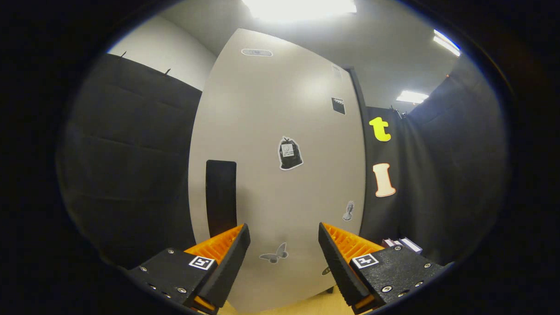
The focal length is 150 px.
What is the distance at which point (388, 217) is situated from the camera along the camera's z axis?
77.5 cm

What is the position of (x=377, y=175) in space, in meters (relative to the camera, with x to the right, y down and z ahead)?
(0.726, 0.147, 0.929)

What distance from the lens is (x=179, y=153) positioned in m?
0.977

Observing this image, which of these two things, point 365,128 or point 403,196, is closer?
point 365,128

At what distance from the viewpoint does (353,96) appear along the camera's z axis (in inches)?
13.51

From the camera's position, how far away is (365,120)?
333mm

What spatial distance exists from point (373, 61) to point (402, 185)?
2112 mm

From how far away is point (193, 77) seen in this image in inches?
52.23

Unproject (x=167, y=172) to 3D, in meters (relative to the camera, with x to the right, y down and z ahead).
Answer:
(-0.825, 0.120, 0.852)

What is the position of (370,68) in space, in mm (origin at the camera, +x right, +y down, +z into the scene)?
(1486, -1670, 1673)

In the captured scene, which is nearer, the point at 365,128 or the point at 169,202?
the point at 365,128

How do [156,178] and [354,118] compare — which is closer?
[354,118]

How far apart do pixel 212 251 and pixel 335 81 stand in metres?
0.432

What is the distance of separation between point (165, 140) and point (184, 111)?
13.72 inches

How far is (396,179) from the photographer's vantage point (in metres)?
0.860

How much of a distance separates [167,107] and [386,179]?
180.2 centimetres

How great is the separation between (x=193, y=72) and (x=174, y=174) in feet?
4.676

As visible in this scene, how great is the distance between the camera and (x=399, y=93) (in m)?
2.011

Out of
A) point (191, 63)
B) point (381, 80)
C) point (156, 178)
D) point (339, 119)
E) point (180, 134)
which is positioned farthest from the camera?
point (381, 80)

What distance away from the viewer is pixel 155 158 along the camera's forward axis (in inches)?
30.04

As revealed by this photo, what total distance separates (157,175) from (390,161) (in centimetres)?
174.4

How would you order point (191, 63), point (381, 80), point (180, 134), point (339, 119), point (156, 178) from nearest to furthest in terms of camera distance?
point (339, 119) < point (156, 178) < point (180, 134) < point (191, 63) < point (381, 80)

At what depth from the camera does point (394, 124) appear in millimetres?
1025
